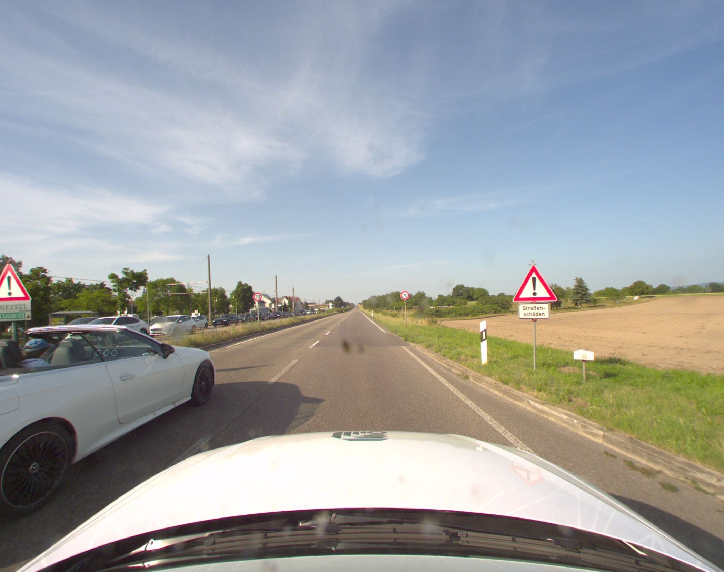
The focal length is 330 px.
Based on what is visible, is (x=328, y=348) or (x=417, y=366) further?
(x=328, y=348)

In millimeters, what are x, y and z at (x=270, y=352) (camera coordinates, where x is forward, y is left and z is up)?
(11758, 3310, -2353)

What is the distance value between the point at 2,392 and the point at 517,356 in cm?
921

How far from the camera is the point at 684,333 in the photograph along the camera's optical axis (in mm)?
19666

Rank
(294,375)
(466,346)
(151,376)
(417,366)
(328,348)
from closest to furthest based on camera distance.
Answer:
(151,376) → (294,375) → (417,366) → (466,346) → (328,348)

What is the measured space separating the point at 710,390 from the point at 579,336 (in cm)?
1563

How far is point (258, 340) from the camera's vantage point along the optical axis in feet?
55.1

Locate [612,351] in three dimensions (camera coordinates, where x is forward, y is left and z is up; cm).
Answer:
(1312, -969, -253)

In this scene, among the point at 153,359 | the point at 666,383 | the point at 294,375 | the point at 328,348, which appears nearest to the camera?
the point at 153,359

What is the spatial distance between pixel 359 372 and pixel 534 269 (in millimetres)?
4455

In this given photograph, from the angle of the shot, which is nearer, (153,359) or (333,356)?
(153,359)

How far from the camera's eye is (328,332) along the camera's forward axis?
69.8ft

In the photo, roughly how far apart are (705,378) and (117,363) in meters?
8.74

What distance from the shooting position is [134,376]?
145 inches

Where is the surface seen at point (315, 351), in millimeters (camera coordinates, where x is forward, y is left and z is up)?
(11990, 1705, -2345)

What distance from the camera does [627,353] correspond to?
12430mm

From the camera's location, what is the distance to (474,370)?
7.25m

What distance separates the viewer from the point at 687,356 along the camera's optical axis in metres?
11.1

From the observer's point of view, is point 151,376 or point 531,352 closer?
point 151,376

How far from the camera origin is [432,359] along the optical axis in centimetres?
977

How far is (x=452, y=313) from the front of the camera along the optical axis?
61.2m

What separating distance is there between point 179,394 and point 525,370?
19.6ft

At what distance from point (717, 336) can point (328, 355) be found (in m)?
20.7
